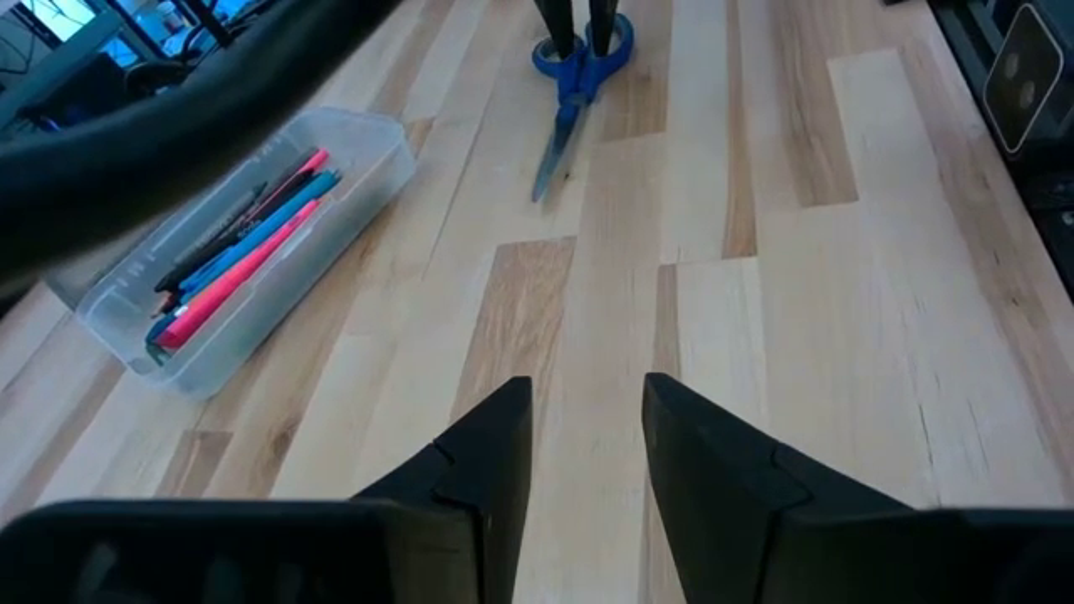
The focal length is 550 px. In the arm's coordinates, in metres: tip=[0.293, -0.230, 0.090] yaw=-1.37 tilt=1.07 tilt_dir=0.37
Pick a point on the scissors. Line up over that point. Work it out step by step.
Scissors: at (571, 84)
Going straight down, the gripper lands at: (660, 546)
Error right in the image ~ -0.016 m
Error up in the image ~ 0.298 m
Image right, in the arm's axes = (cos(yaw), sin(yaw)) = (cos(-1.37), sin(-1.37)) = (0.199, -0.980)
Image up, in the arm's axes = (-sin(yaw), cos(yaw)) = (0.980, 0.199)
Move = error right * image right + error up * image up = -0.016 * (0.199, -0.980) + 0.298 * (0.980, 0.199) = (0.289, 0.075) m
Goal = tip + move = (0.293, -0.230) + (0.289, 0.075) = (0.582, -0.155) m
Distance to move = sqrt(0.289**2 + 0.075**2) = 0.299 m
Already lined up (within 0.02 m)? 0.299 >= 0.02, so no
